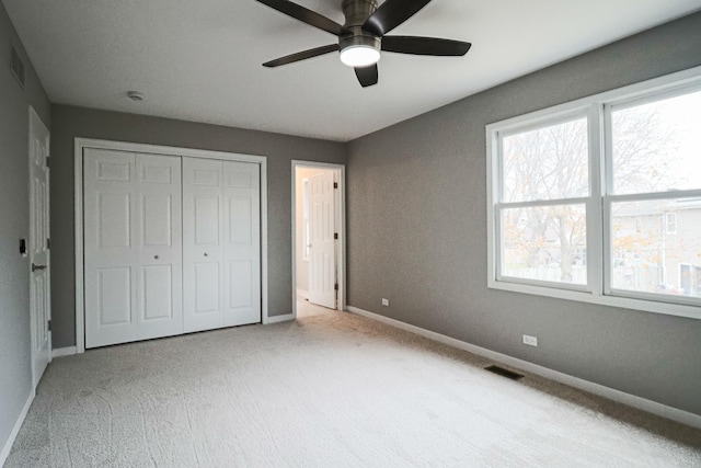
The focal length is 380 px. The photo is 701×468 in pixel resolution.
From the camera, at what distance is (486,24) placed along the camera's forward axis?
2449 mm

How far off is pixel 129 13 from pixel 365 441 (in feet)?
9.56

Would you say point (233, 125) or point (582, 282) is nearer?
point (582, 282)

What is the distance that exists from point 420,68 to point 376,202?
2211 mm

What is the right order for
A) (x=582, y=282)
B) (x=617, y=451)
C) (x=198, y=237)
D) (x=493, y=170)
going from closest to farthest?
(x=617, y=451)
(x=582, y=282)
(x=493, y=170)
(x=198, y=237)

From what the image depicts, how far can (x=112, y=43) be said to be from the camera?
8.59ft

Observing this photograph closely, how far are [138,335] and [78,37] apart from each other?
302cm

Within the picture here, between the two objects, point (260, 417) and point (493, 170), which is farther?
point (493, 170)

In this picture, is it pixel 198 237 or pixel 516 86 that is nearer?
pixel 516 86

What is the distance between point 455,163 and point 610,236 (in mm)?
1596

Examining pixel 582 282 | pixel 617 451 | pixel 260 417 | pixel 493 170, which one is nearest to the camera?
pixel 617 451

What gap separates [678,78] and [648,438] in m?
2.23

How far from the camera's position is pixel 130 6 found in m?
2.20

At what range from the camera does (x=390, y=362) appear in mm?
3496

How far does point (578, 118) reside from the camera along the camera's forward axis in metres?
2.97

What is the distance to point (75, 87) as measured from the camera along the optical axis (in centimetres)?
338

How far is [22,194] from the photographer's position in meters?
2.62

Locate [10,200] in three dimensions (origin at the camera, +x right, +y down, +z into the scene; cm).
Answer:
(-208, -21, 230)

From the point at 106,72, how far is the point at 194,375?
262 centimetres

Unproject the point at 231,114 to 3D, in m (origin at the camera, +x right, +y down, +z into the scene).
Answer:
(-1.34, -1.35, 4.24)

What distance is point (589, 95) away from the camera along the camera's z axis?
2.84m

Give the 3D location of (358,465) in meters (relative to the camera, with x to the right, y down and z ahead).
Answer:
(0.04, 1.22, 1.98)

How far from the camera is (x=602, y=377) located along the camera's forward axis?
2.78m
